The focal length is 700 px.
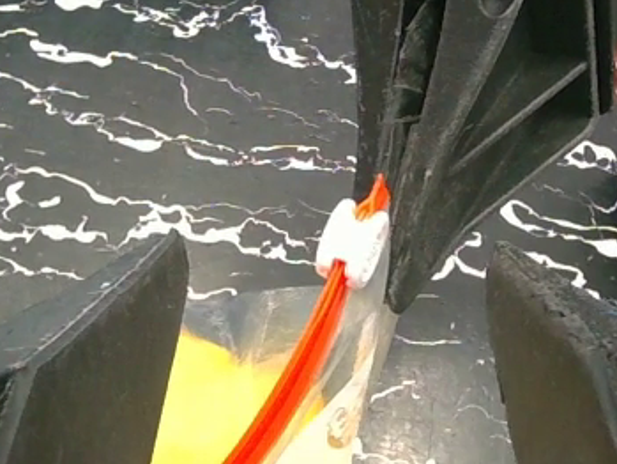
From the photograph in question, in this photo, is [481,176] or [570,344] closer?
[570,344]

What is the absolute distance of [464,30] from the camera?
0.485 ft

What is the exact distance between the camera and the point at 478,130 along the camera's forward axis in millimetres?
166

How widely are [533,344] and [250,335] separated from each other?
27.9cm

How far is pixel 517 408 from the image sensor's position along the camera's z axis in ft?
0.397

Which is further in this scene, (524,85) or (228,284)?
(228,284)

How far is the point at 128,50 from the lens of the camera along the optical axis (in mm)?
460

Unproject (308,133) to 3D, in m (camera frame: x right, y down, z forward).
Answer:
(0.000, -0.065, 0.455)

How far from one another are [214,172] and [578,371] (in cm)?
35.6

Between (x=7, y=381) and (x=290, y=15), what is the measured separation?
1.513 ft

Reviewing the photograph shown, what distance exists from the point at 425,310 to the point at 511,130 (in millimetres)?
244

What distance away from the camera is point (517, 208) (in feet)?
1.508

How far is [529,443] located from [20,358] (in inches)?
3.08

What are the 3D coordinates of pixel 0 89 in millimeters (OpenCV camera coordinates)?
(-189, -88, 428)

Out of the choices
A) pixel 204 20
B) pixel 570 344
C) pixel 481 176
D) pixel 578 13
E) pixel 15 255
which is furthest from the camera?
pixel 204 20

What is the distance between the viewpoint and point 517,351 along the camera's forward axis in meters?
0.120

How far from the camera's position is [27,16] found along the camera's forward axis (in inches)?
18.02

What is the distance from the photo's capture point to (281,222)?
0.421m

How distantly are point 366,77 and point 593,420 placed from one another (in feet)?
0.340

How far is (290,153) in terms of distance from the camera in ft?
1.463

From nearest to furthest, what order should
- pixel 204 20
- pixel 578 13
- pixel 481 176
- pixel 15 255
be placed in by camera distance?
pixel 578 13 → pixel 481 176 → pixel 15 255 → pixel 204 20

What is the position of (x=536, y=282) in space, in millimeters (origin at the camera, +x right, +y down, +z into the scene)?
(38, 8, 114)
